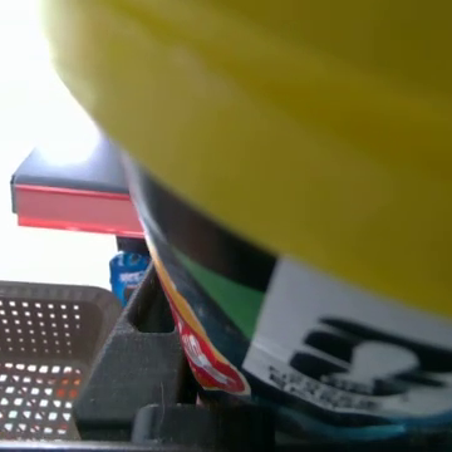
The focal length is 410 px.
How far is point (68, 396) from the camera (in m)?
0.35
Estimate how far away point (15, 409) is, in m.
0.34
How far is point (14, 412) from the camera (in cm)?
34.0
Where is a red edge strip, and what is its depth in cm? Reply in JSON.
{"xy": [53, 207], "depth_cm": 37.1}
